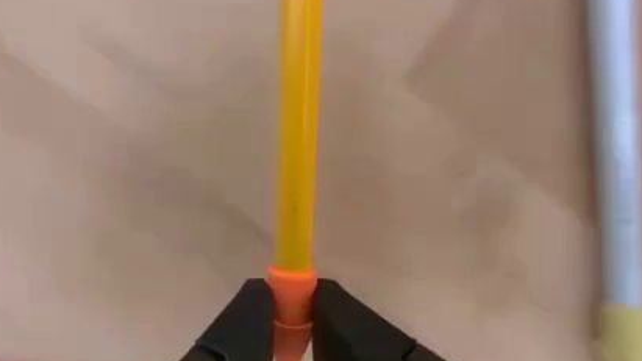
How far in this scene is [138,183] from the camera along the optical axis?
0.384ft

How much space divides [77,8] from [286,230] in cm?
7.0

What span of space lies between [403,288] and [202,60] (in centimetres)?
7.2

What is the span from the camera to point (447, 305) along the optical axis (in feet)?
0.416

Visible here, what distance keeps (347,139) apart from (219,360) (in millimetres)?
65

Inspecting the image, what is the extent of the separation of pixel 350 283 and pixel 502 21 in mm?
67

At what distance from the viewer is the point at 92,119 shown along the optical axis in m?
0.114

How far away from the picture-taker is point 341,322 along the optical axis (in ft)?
0.276

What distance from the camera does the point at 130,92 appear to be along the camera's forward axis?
0.114 meters

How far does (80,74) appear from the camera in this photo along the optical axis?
0.368 feet

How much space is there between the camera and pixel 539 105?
121 mm

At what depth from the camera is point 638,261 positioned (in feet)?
0.410

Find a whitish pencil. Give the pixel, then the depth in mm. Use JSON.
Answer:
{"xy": [611, 132], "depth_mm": 119}

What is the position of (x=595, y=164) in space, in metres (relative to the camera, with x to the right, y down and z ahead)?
(0.061, -0.003, 0.123)

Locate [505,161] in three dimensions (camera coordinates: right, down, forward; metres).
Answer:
(0.041, -0.004, 0.122)
